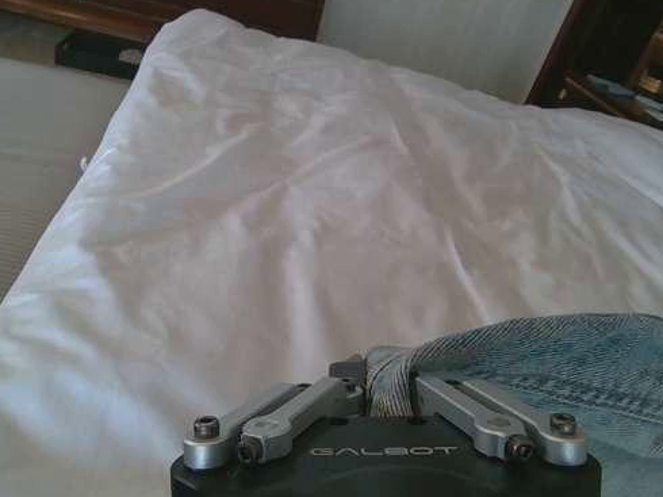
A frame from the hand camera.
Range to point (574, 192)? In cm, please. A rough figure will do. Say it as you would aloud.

One hundred one centimetres.

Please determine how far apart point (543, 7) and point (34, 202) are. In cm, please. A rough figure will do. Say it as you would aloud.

Three hundred thirty-nine centimetres.

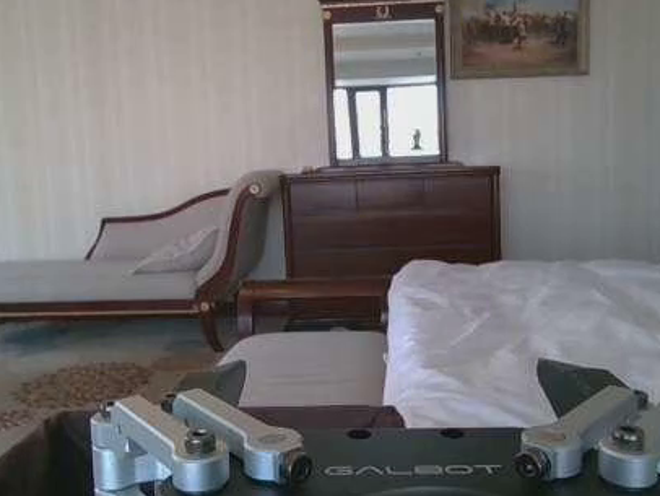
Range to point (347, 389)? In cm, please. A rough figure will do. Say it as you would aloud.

One hundred forty-two centimetres.

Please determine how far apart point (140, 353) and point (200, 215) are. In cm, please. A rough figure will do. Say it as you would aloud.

Ninety-two centimetres.

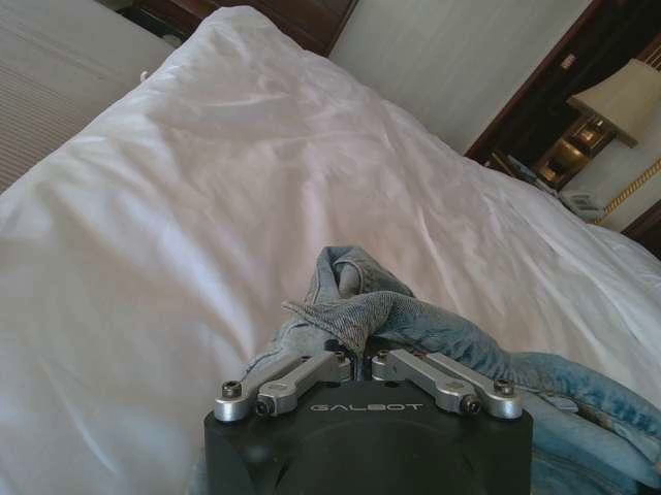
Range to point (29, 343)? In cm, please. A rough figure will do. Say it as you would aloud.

Nineteen centimetres.

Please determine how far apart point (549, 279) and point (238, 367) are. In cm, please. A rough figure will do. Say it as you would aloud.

Seventy-nine centimetres.

